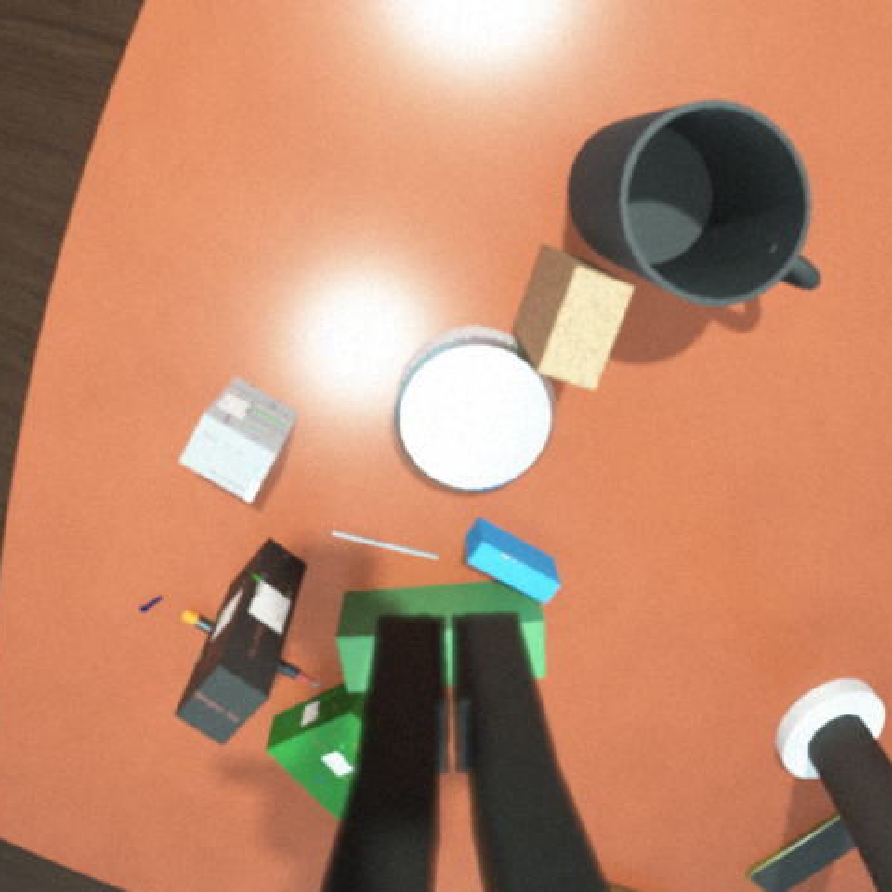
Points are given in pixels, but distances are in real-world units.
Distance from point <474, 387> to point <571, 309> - 9.0 cm
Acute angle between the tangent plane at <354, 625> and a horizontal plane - 90°
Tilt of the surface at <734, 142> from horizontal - 90°
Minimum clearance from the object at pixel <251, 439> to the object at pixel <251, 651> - 5.5 cm
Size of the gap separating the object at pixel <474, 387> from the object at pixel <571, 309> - 0.5 cm
